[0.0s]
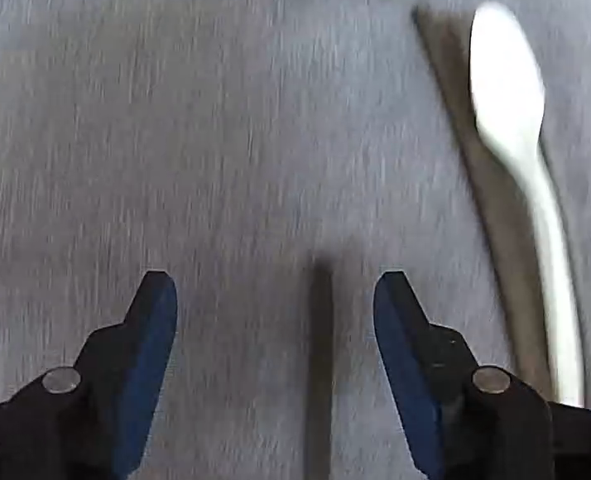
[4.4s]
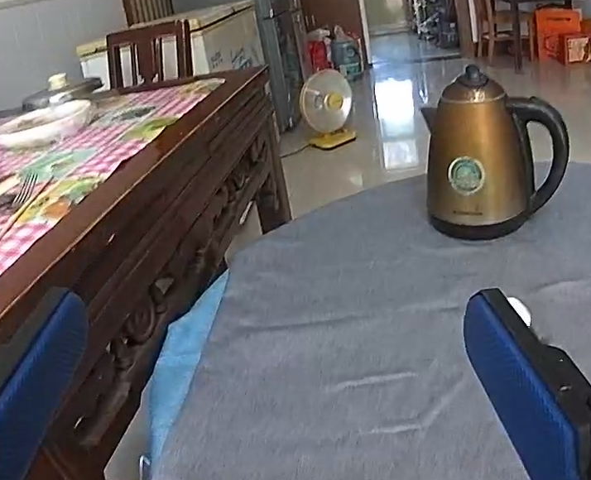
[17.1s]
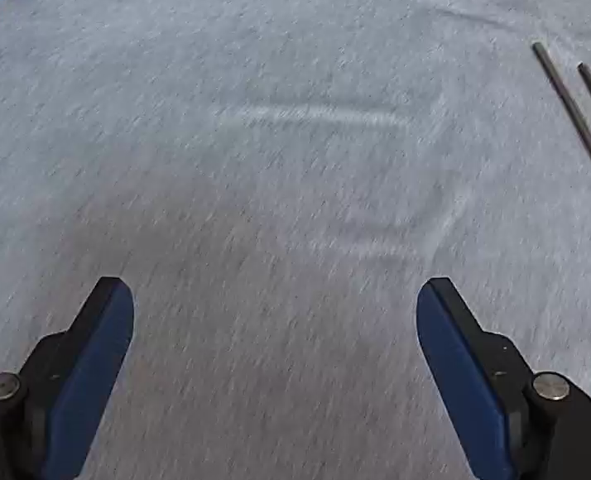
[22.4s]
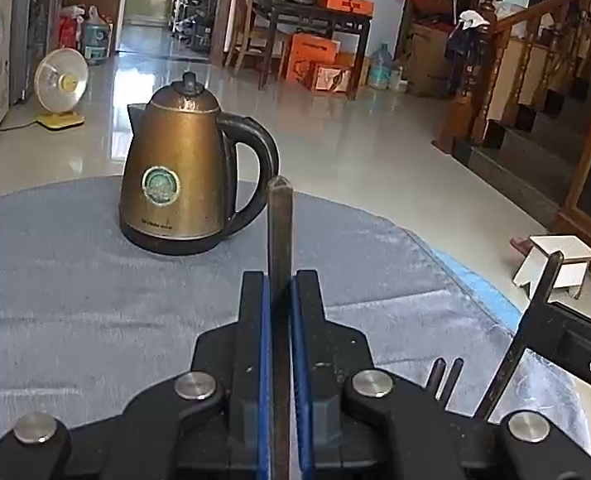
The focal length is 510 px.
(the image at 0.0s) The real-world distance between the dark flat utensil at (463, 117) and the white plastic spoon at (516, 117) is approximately 2 cm.
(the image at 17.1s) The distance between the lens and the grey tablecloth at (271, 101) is 24 cm.
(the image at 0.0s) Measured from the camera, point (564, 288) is 14 cm away.
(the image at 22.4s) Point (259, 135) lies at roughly 66 cm from the camera.
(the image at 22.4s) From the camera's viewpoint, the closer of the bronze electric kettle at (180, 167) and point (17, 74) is the bronze electric kettle at (180, 167).
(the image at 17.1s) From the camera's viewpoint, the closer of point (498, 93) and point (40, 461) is point (40, 461).
